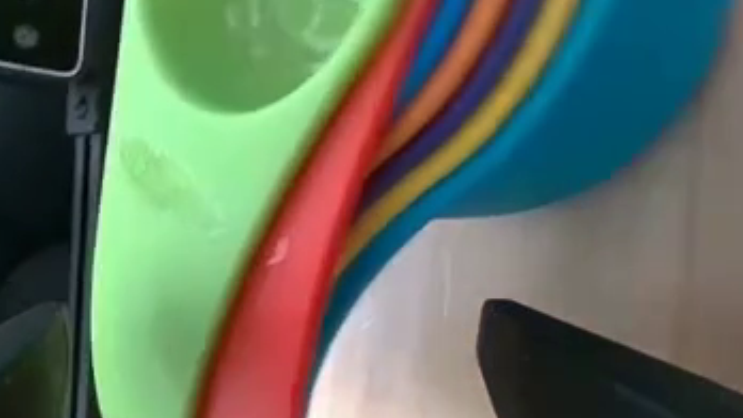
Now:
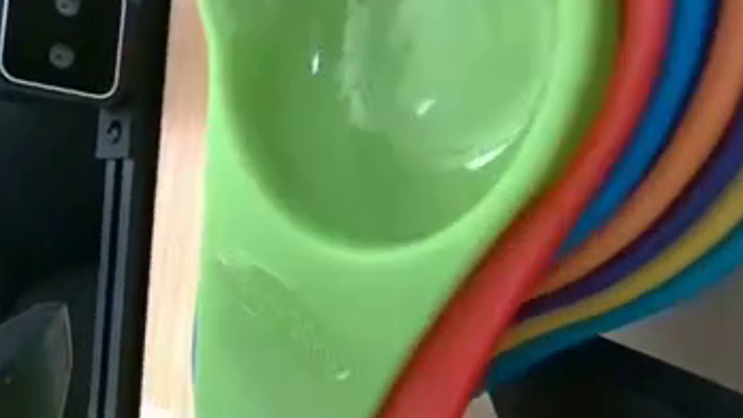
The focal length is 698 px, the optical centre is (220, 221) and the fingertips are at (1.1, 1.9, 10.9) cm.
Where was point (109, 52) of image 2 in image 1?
[73, 31]
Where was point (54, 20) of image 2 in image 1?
[18, 2]
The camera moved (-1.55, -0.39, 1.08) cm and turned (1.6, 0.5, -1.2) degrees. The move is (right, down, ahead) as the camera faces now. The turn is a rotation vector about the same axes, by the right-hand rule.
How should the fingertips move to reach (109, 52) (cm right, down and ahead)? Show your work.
In image 1: (73, 31)
Lens distortion: small
With the camera's turn undone = (73, 31) rotated by (-1.6, -0.5, 1.2) degrees = (72, 48)
Shift in x = 72 - 109 = -37 px
Pixels from centre = 72 - 220 = -148 px
Depth = (focal length × move right - pixels from centre × move ahead) / shift = (698 × (-1.55) - (-148) × 1.08) / (-37) = (-1081.9 - (-159.84)) / (-37) = -922.06 / (-37) = 24.9 cm
Right of the camera = (x - centre x) × depth / focal length = (109 - 220) × 24.9 / 698 = -4.0 cm
Down from the camera = (y - centre y) × depth / focal length = (52 - 221) × 24.9 / 698 = -6.0 cm
Offset = (right, down, depth) - fingertips = (-4.0, -6.0, 24.9) - (1.1, 1.9, 10.9) = (-5.1, -7.9, 14.0) cm
Is that point where the fingertips would close? no
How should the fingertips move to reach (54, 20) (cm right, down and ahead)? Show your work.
In image 1: (18, 2)
Lens distortion: small
With the camera's turn undone = (18, 2) rotated by (-1.6, -0.5, 1.2) degrees = (18, 19)
Shift in x = 18 - 54 = -36 px
Pixels from centre = 18 - 220 = -202 px
Depth = (focal length × move right - pixels from centre × move ahead) / shift = (698 × (-1.55) - (-202) × 1.08) / (-36) = (-1081.9 - (-218.16)) / (-36) = -863.74 / (-36) = 24.0 cm
Right of the camera = (x - centre x) × depth / focal length = (54 - 220) × 24.0 / 698 = -5.7 cm
Down from the camera = (y - centre y) × depth / focal length = (20 - 221) × 24.0 / 698 = -6.9 cm
Offset = (right, down, depth) - fingertips = (-5.7, -6.9, 24.0) - (1.1, 1.9, 10.9) = (-6.8, -8.8, 13.1) cm
Is that point where the fingertips would close? no
